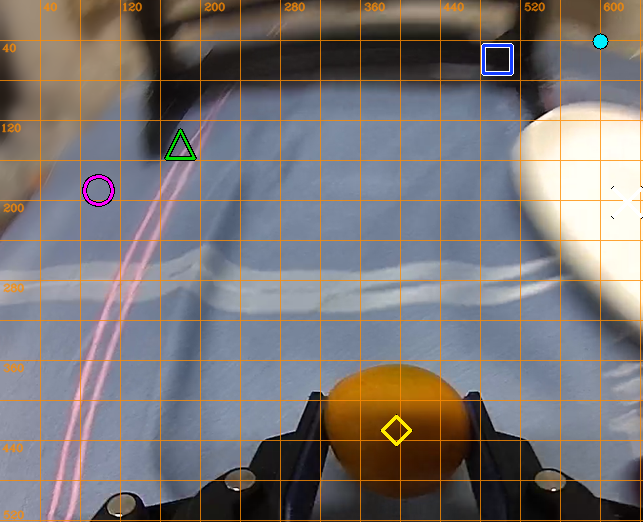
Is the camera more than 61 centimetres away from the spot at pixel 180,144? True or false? False.
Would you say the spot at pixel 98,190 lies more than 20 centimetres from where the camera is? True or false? True.
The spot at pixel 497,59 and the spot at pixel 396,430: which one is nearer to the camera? The spot at pixel 396,430 is closer.
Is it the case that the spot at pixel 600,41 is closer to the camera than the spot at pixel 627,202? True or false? False.
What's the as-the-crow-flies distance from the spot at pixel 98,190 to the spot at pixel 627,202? Around 40.7 centimetres.
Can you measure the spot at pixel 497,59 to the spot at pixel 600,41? They're about 87.0 centimetres apart.
